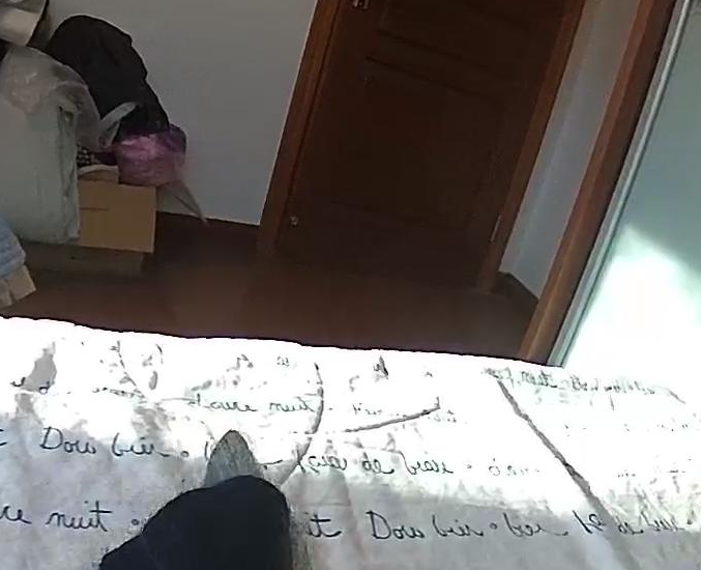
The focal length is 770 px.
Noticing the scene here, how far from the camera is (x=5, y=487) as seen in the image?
15.31 inches

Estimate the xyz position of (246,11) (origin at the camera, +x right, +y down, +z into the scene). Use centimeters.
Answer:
(-29.3, -84.5, 225.3)

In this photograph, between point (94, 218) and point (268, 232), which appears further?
point (268, 232)

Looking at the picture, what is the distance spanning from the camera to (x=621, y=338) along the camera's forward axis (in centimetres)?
144.5

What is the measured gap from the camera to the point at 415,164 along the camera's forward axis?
2.597 m

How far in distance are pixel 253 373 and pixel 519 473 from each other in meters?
0.215

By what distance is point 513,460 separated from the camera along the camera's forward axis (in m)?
0.570

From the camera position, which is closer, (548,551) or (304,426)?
(548,551)

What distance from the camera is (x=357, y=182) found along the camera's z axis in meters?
2.550

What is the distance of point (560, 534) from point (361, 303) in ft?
6.265

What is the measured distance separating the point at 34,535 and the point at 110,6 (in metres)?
2.055

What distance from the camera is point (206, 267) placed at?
2.281 m

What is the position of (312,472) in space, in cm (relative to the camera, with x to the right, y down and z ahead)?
(-2.4, 11.9, 48.6)

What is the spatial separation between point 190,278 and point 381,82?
2.895 ft

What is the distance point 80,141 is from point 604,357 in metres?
1.343

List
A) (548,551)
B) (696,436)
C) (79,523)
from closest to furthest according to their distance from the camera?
(79,523)
(548,551)
(696,436)

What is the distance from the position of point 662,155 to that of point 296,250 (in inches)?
55.14

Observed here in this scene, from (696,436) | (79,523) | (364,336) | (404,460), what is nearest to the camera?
(79,523)

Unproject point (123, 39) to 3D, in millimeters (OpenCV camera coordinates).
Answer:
(-621, -722, 2075)

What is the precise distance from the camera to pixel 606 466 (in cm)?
60.6

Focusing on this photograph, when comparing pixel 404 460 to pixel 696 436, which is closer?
pixel 404 460

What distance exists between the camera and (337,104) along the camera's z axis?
241.5 centimetres

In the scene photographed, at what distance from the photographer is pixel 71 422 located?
46.2 centimetres
